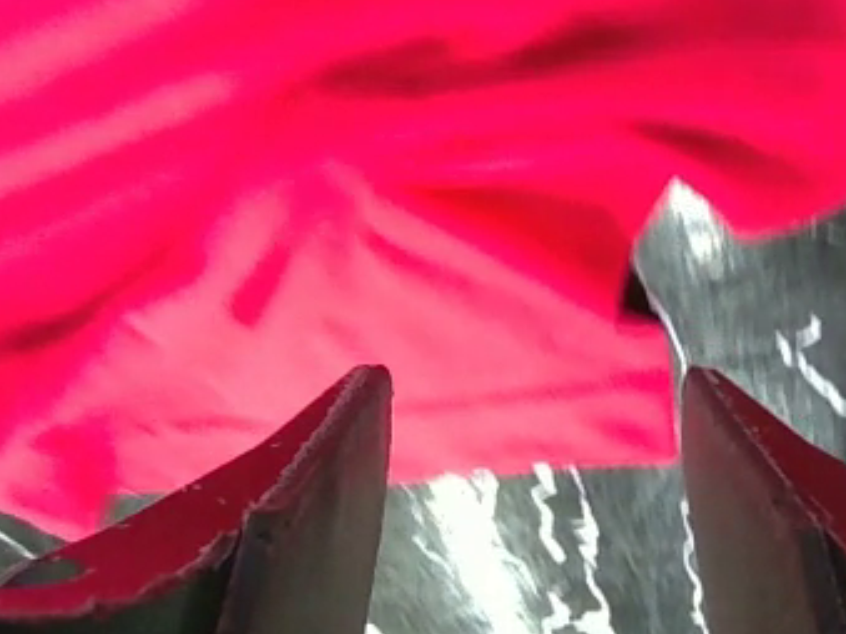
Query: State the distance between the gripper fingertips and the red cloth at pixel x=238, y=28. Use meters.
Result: Around 0.095 m.
